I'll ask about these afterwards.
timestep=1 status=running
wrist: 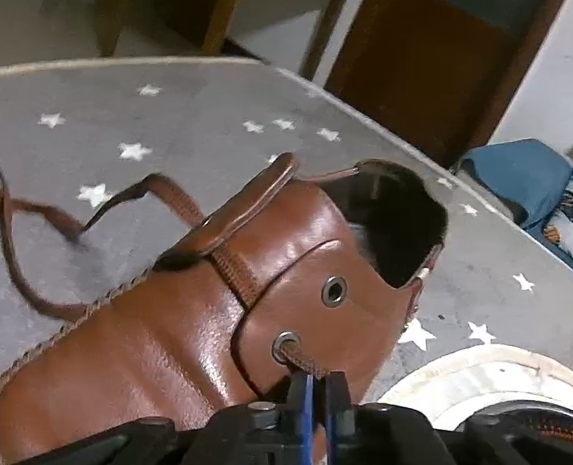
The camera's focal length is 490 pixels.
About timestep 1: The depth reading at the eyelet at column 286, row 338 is 0.16 m.
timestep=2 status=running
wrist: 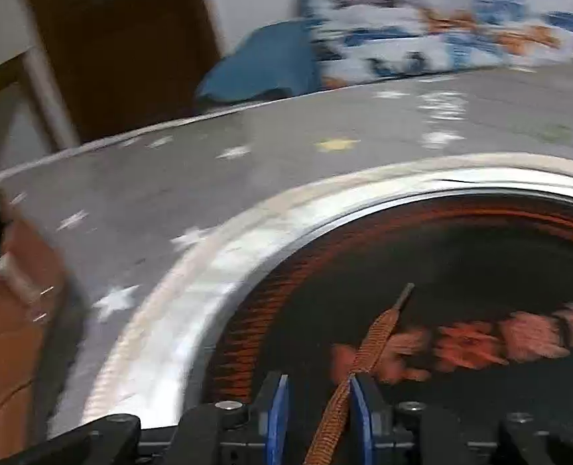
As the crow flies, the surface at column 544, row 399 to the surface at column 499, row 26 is 1.64 m.
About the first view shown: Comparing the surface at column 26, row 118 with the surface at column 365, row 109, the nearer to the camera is the surface at column 26, row 118.
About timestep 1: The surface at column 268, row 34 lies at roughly 2.61 m from the camera.
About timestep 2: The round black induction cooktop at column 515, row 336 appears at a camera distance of 0.17 m.
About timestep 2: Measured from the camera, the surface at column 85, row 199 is 0.39 m away.
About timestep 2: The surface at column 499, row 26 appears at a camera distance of 1.45 m.
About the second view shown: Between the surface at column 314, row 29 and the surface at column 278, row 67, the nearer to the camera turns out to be the surface at column 278, row 67.
